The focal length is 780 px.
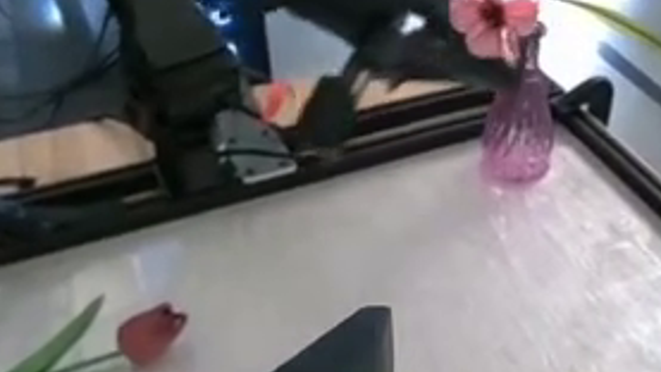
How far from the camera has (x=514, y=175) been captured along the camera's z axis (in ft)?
2.384

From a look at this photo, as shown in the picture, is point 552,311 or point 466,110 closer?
point 552,311

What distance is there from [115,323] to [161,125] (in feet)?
0.535

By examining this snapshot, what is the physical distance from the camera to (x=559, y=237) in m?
0.666

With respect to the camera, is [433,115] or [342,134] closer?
[342,134]

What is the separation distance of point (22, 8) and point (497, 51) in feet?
8.904

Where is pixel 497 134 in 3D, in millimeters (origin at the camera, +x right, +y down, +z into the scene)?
(163, -50, 742)

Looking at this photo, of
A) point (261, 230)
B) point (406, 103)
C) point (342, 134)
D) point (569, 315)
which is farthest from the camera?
point (406, 103)

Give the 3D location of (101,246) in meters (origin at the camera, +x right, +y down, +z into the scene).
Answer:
(-0.188, 0.052, 0.700)

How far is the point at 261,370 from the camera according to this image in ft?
1.893

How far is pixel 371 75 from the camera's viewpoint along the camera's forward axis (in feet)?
1.422

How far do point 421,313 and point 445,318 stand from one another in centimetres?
2.0

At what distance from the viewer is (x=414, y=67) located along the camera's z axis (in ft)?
1.423

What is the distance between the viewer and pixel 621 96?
2349 millimetres

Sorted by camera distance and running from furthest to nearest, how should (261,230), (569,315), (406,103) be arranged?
(406,103)
(261,230)
(569,315)

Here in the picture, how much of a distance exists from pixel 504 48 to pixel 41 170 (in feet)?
1.867

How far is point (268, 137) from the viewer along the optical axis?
75.5 centimetres

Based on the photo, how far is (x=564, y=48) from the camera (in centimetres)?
261.3

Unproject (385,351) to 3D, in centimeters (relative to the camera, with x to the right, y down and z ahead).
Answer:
(0.7, 2.0, 9.5)

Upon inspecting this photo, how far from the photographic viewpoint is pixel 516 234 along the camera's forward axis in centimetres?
67.3

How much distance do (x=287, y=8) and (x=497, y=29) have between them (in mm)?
152

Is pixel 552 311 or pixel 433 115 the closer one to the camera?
pixel 552 311

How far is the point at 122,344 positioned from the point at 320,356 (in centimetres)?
51.6
